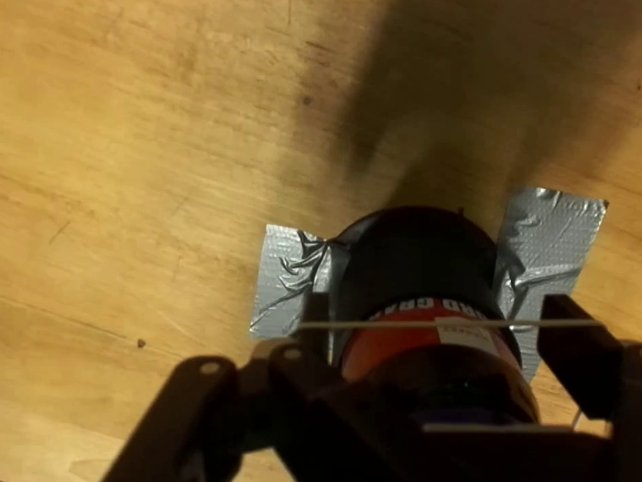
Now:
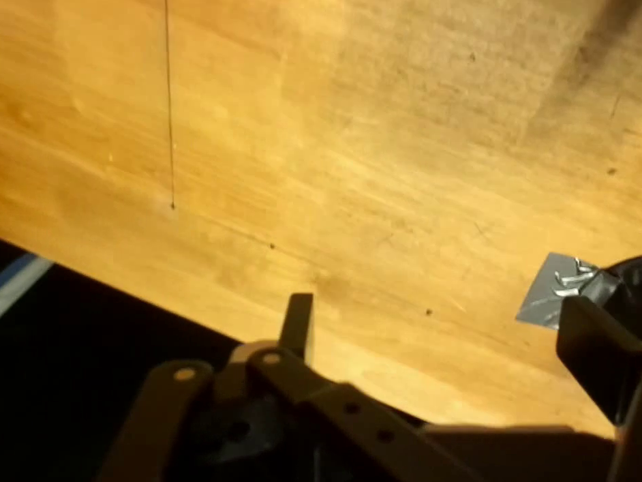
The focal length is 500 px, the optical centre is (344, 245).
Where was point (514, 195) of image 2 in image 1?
[208, 144]
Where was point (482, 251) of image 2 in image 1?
[188, 235]
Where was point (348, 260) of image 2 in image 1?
[17, 274]
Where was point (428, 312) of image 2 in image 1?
[140, 344]
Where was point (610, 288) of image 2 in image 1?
[343, 264]
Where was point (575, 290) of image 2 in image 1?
[307, 278]
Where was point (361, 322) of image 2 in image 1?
[55, 379]
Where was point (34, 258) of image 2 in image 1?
out of view
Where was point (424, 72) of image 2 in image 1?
out of view
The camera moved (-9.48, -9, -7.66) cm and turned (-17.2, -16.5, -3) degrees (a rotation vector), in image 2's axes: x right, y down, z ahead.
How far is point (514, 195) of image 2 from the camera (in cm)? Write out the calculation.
Same point in image 1: (208, 144)
Lens distortion: small
With the camera's turn undone = (208, 144) rotated by (17.2, 16.5, 3) degrees = (359, -26)
Shift in y = -26 - 195 = -221 px
Pixels from centre = -26 - 245 = -271 px
Depth = (focal length × move down - pixels from centre × move ahead) / shift = (500 × (-9) - (-271) × (-7.66)) / (-221) = (-4500 - 2075.86) / (-221) = -6575.86 / (-221) = 29.8 cm
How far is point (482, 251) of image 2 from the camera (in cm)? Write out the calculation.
Same point in image 1: (188, 235)
Lens distortion: small
With the camera's turn undone = (188, 235) rotated by (17.2, 16.5, 3) degrees = (338, 78)
Shift in y = 78 - 251 = -173 px
Pixels from centre = 78 - 245 = -167 px
Depth = (focal length × move down - pixels from centre × move ahead) / shift = (500 × (-9) - (-167) × (-7.66)) / (-173) = (-4500 - 1279.22) / (-173) = -5779.22 / (-173) = 33.4 cm
